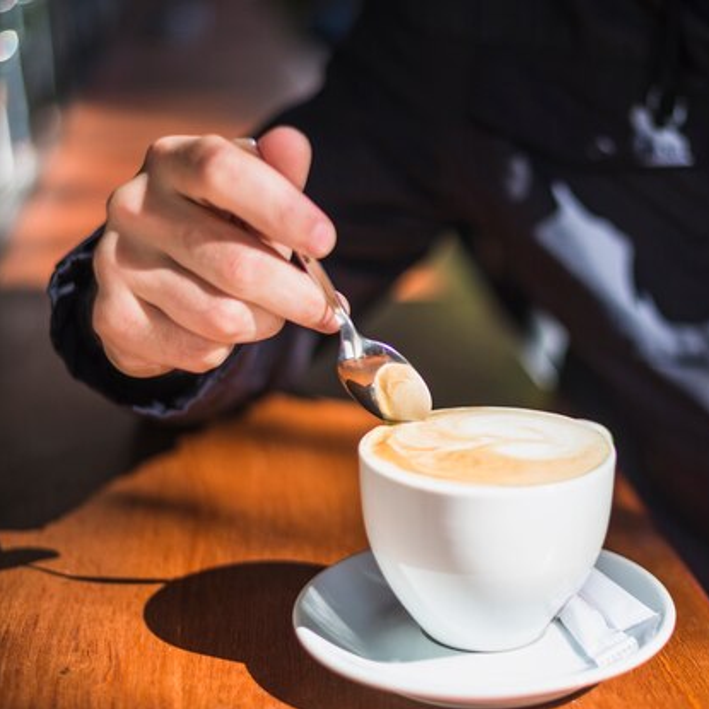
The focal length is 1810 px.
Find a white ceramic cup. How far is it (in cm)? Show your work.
Position in the image: (486, 549)
Edge pixels: (369, 542), (598, 552)
Span in the image = √((598 - 369)² + (552 - 542)²) = 229 px
Actual span ≈ 8.3 cm
Depth = focal length × actual span / span in the image = 1810 × 8.3 / 229 = 65.6 cm
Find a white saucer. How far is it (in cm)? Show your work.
Position in the image: (448, 673)
Edge pixels: (294, 629), (653, 653)
Span in the image = √((653 - 294)² + (653 - 629)²) = 360 px
Actual span ≈ 13.3 cm
Depth = focal length × actual span / span in the image = 1810 × 13.3 / 360 = 66.9 cm
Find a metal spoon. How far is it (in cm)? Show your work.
Position in the image: (371, 364)
Edge pixels: (298, 253), (412, 421)
Span in the image = √((412 - 298)² + (421 - 253)²) = 203 px
Actual span ≈ 8.4 cm
Depth = focal length × actual span / span in the image = 1810 × 8.4 / 203 = 74.9 cm
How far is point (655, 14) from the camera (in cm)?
99.8
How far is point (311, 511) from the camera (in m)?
0.83
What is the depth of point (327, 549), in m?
0.78
